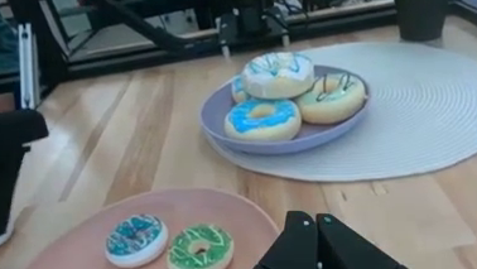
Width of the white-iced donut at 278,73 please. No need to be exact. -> Approximately 8 centimeters.
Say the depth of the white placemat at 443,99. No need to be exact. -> Approximately 47 centimeters.
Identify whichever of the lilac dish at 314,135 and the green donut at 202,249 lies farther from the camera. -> The lilac dish.
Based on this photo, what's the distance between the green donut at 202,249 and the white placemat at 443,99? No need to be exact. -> Approximately 33 centimeters.
